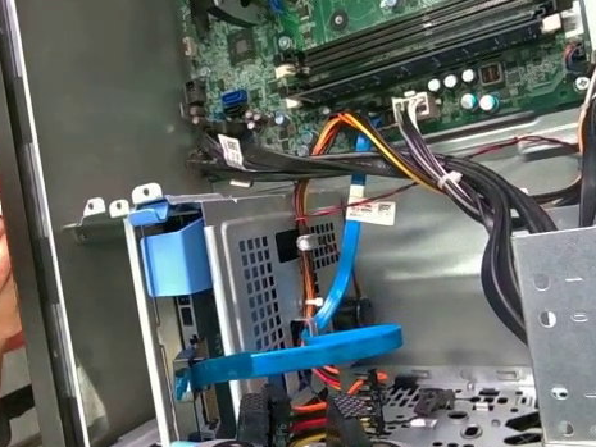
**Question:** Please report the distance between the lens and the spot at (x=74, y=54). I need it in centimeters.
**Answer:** About 26.7 cm

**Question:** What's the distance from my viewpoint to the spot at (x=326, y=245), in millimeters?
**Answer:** About 299 mm

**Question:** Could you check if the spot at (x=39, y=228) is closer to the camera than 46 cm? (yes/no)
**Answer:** Yes

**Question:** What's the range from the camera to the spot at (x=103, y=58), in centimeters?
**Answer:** About 29.0 cm

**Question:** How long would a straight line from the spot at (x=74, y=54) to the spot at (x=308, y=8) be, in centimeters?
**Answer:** About 14.6 cm

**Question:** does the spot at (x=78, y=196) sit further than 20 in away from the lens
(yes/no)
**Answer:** No

